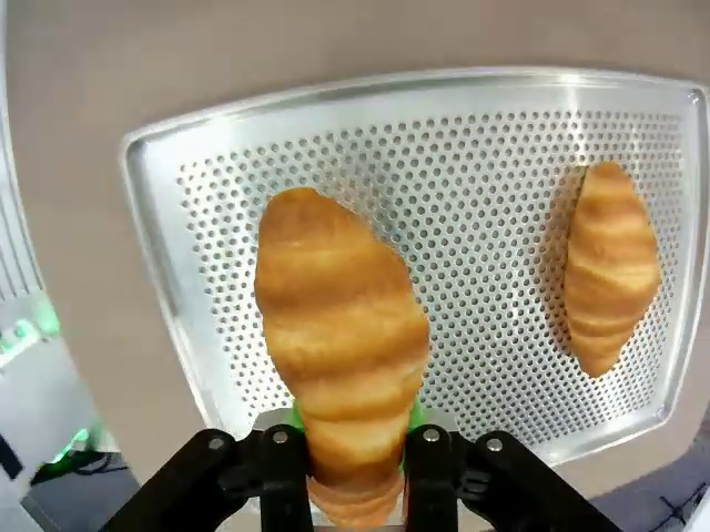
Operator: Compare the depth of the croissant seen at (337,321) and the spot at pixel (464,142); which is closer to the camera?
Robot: croissant seen at (337,321)
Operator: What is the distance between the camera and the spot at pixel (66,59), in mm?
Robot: 188
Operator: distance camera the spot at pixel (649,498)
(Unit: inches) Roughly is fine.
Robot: 66
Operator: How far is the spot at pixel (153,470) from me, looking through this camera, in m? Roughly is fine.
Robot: 0.30
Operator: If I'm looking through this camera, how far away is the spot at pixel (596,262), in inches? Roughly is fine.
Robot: 8
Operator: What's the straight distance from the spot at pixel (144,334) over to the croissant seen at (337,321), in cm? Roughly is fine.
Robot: 22
